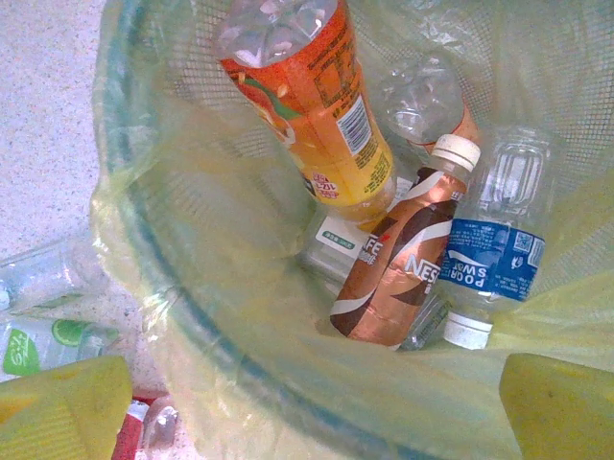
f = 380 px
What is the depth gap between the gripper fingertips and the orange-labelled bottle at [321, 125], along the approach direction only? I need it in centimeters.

About 12.3 cm.

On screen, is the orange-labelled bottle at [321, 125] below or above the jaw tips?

Above.

